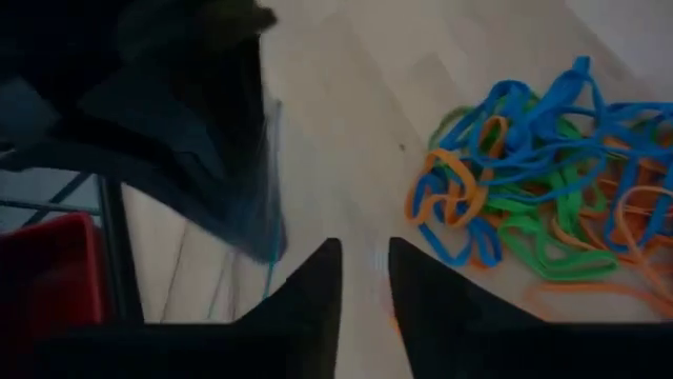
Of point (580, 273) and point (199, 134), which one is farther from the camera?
point (580, 273)

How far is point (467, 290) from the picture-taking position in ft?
0.23

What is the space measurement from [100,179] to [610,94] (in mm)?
512

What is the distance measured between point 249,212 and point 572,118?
0.21 metres

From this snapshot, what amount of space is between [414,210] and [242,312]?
0.18 meters

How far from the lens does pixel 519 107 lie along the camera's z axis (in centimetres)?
20.0

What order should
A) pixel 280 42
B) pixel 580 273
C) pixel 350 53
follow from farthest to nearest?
pixel 280 42 → pixel 350 53 → pixel 580 273

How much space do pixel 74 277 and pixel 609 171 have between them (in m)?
1.39

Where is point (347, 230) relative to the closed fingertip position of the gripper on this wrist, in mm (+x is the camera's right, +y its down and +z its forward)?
(-3, 11, 166)

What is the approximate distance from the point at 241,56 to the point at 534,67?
0.22m

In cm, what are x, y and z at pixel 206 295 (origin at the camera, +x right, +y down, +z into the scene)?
(-12.9, 10.0, 33.0)

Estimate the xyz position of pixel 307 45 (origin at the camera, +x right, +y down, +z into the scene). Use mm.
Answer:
(-31, -142, 329)

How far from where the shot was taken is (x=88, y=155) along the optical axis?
0.290ft

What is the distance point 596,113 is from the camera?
0.18 m

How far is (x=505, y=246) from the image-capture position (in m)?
0.22

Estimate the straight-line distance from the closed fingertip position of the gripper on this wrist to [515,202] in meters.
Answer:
0.13

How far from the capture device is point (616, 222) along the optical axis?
184 mm

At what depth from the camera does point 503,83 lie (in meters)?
0.22

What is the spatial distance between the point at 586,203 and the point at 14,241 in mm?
1393

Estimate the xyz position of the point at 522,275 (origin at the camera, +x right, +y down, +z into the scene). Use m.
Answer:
(0.116, 0.052, 0.215)

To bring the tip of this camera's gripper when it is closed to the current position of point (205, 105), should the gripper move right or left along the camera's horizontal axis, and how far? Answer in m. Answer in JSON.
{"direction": "left", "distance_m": 0.045}

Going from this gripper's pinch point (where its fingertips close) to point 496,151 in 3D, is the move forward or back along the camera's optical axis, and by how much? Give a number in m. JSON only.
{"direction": "forward", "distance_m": 0.091}

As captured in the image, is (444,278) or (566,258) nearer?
(444,278)

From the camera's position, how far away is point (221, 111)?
9.5cm

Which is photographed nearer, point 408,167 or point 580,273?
point 580,273

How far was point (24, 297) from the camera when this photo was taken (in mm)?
1018

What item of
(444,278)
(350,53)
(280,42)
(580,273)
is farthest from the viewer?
(280,42)
